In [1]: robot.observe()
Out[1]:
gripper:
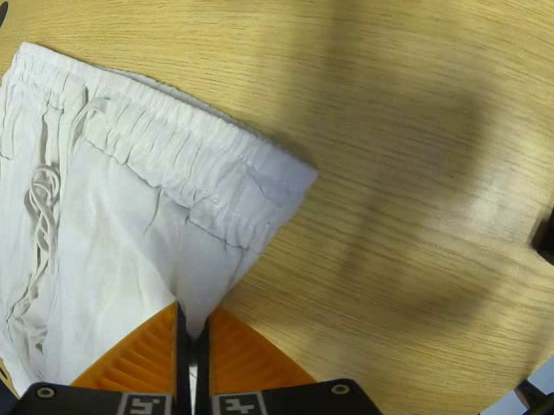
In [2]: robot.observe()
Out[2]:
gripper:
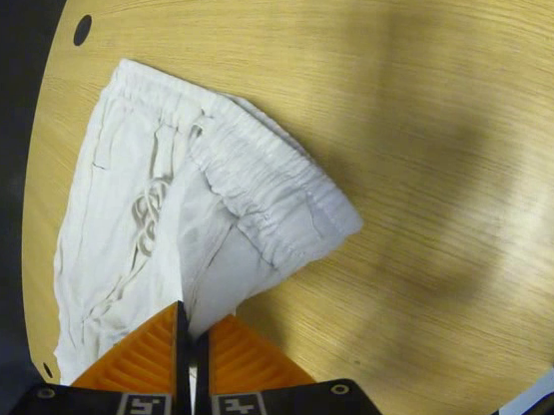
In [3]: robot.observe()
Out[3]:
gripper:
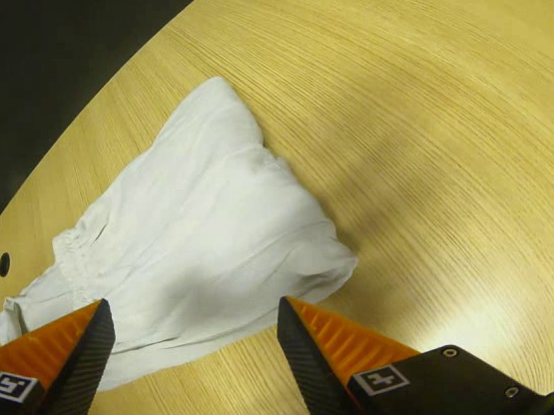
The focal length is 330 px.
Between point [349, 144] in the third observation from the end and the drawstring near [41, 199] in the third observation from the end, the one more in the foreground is point [349, 144] in the third observation from the end.
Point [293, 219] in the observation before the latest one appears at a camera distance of 16 centimeters.
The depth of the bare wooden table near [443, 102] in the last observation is 23 centimeters.
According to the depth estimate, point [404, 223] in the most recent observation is 22 centimeters from the camera.
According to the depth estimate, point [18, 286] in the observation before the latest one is 53 centimeters from the camera.
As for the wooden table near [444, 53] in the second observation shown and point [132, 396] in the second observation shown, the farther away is the wooden table near [444, 53] in the second observation shown.
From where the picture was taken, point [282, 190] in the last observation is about 20 centimeters away.
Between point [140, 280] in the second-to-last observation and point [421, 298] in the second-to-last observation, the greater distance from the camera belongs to point [140, 280] in the second-to-last observation.
